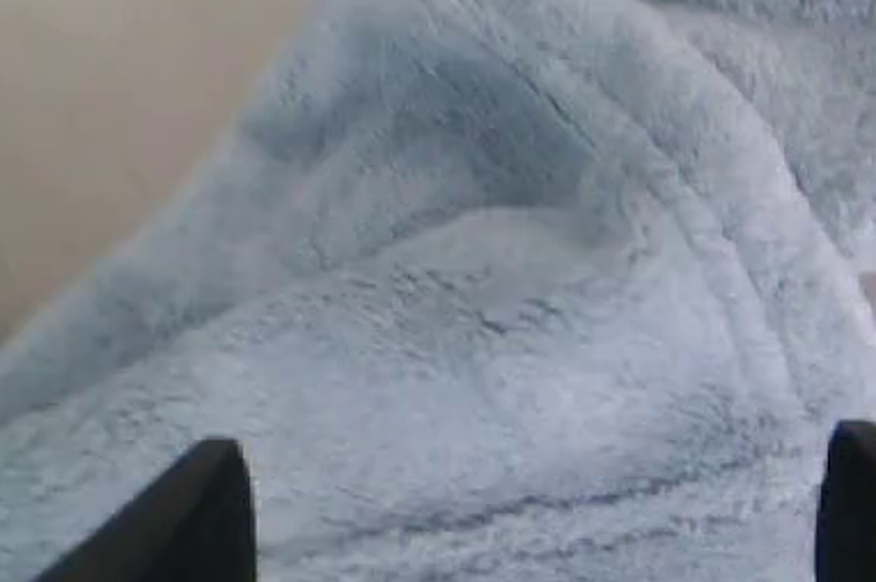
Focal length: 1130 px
Question: Lateral offset, tool tip to the towel at (560, 303)?
Answer: 0.006 m right.

